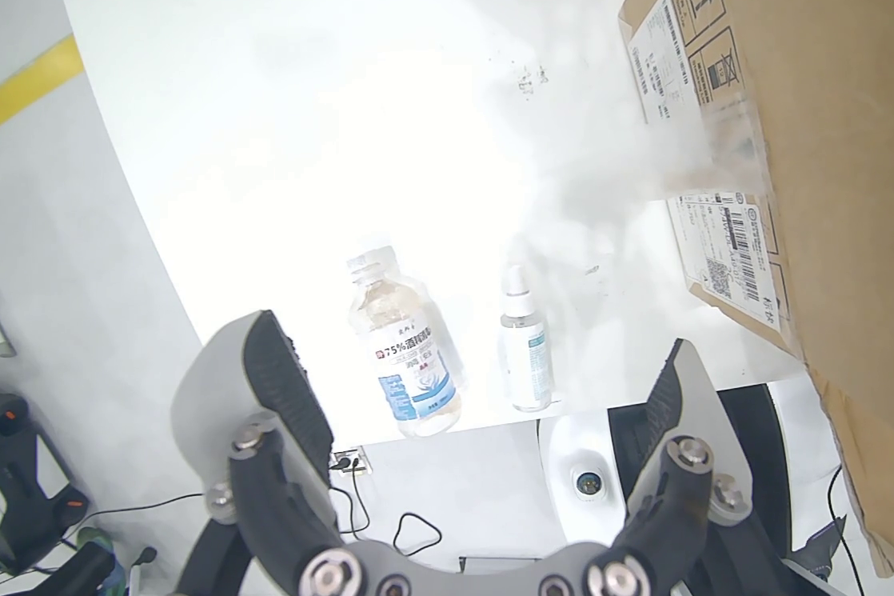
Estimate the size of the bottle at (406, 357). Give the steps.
Physical size ~ 17.4 cm
Opposite edges: (360, 256), (440, 430)
Size in pixels = sqrt((440 - 360)**2 + (430 - 256)**2) = 192 px
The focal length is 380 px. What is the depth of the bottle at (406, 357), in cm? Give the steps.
Distance = focal length * physical size / size in pixels = 380 * 17.4 / 192 = 34.4 cm
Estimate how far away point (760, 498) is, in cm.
73.1
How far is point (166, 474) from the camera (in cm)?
132.7
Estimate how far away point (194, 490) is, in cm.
133.1
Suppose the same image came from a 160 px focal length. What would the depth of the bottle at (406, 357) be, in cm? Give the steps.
Distance = focal length * physical size / size in pixels = 160 * 17.4 / 192 = 14.5 cm
